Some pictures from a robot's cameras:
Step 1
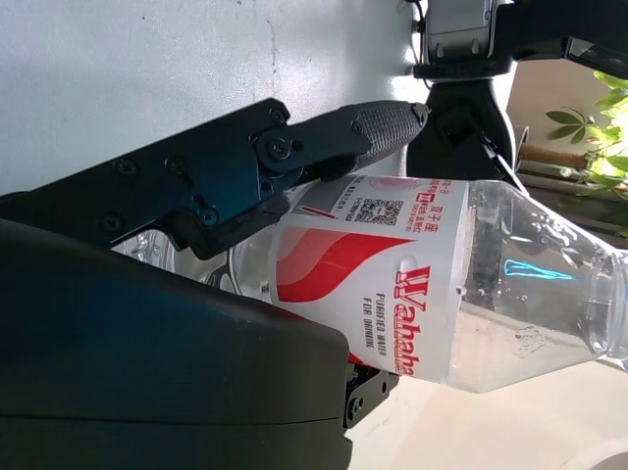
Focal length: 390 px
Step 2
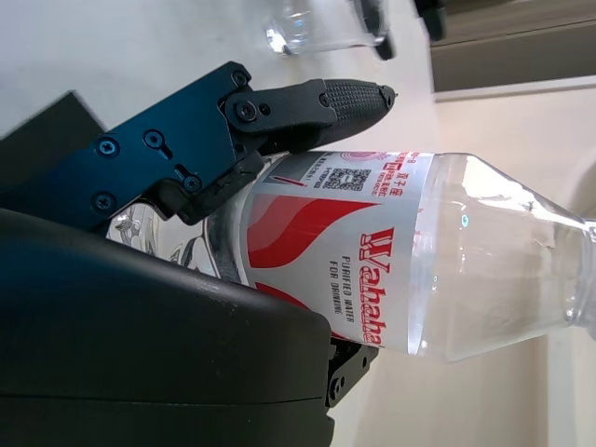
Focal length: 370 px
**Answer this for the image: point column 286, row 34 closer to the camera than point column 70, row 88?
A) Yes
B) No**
B)

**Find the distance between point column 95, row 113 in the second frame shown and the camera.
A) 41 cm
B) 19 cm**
B)

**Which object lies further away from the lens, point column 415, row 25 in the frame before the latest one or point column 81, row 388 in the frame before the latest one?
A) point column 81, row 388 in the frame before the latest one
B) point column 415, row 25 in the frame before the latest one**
B)

